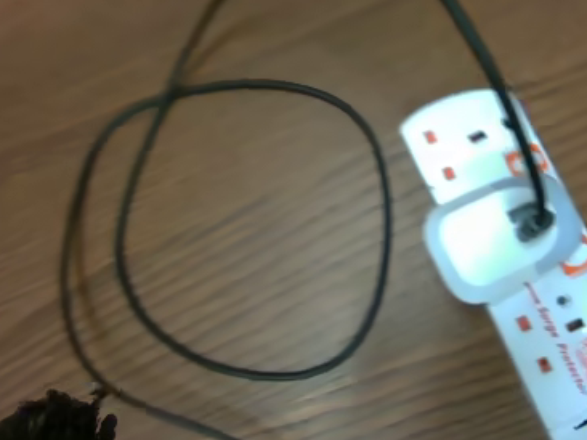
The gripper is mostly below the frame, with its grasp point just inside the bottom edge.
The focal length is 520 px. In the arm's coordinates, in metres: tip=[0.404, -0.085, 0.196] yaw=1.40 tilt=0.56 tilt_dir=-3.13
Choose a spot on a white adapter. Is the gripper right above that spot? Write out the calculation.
White adapter: pixel (496, 246)
Spot straight below the gripper: (389, 337)
Error right in the picture ~ 0.051 m
Error up in the picture ~ 0.046 m
Picture right, in the arm's axes = (cos(yaw), sin(yaw)) = (cos(1.40), sin(1.40)) = (0.170, 0.985)
Picture up, in the arm's axes = (-sin(yaw), cos(yaw)) = (-0.985, 0.170)
Move = error right * picture right + error up * picture up = 0.051 * (0.170, 0.985) + 0.046 * (-0.985, 0.170) = (-0.037, 0.058) m
New position = tip + move = (0.404, -0.085) + (-0.037, 0.058) = (0.367, -0.027) m
Length of the move = sqrt((-0.037)**2 + 0.058**2) = 0.069 m
Lined up (within 0.02 m)? 0.069 >= 0.02, so no
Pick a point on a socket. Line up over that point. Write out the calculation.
Socket: pixel (563, 318)
Spot straight below the gripper: (389, 337)
Error right in the picture ~ 0.089 m
Error up in the picture ~ 0.013 m
Picture right, in the arm's axes = (cos(yaw), sin(yaw)) = (cos(1.40), sin(1.40)) = (0.170, 0.985)
Picture up, in the arm's axes = (-sin(yaw), cos(yaw)) = (-0.985, 0.170)
Move = error right * picture right + error up * picture up = 0.089 * (0.170, 0.985) + 0.013 * (-0.985, 0.170) = (0.002, 0.090) m
New position = tip + move = (0.404, -0.085) + (0.002, 0.090) = (0.406, 0.005) m
Length of the move = sqrt(0.002**2 + 0.090**2) = 0.090 m
Lined up before moving (within 0.02 m)? 0.090 >= 0.02, so no
